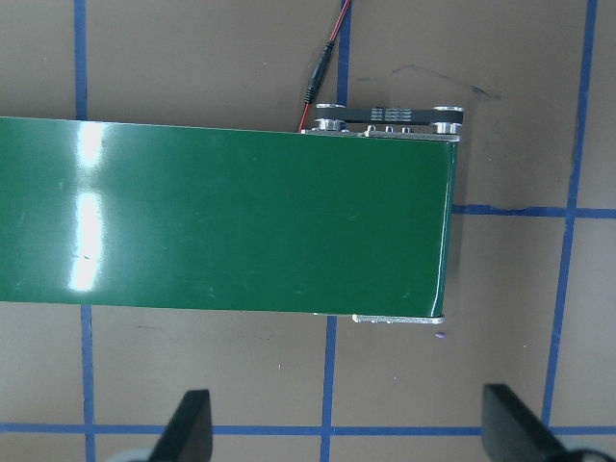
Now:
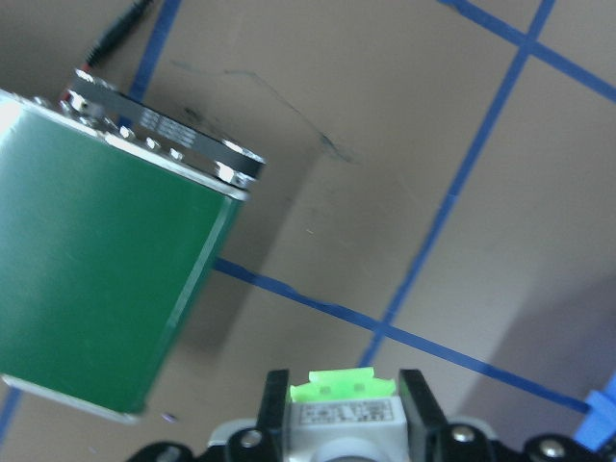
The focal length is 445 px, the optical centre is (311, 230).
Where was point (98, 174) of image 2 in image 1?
[367, 159]
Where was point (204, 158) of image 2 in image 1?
[423, 124]
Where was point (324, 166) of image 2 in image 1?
[484, 108]
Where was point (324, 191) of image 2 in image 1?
[490, 125]
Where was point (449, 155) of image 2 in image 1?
[571, 62]
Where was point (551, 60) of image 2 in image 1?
out of view
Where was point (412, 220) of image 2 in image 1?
[562, 121]
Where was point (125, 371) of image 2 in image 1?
[423, 286]
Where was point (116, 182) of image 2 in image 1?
[379, 159]
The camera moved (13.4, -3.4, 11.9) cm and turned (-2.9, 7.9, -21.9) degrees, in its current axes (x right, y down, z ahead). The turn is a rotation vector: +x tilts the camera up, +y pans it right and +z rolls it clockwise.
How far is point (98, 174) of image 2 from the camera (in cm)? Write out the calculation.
Match in image 1: (367, 159)
Lens distortion: small
With the camera's turn undone = (367, 159) rotated by (2.9, -7.9, 21.9) degrees = (334, 152)
Shift in x = 334 - 98 = 236 px
Pixels from centre = 334 - 311 = 23 px
Depth = (focal length * move right - pixels from centre * move ahead) / shift = (445 * 13.4 - 23 * 11.9) / 236 = (5963 - 273.7) / 236 = 5689.3 / 236 = 24.1 cm
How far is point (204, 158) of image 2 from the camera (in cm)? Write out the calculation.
Match in image 1: (423, 124)
Lens distortion: small
With the camera's turn undone = (423, 124) rotated by (2.9, -7.9, 21.9) degrees = (397, 141)
Shift in x = 397 - 204 = 193 px
Pixels from centre = 397 - 311 = 86 px
Depth = (focal length * move right - pixels from centre * move ahead) / shift = (445 * 13.4 - 86 * 11.9) / 193 = (5963 - 1023.4) / 193 = 4939.6 / 193 = 25.6 cm
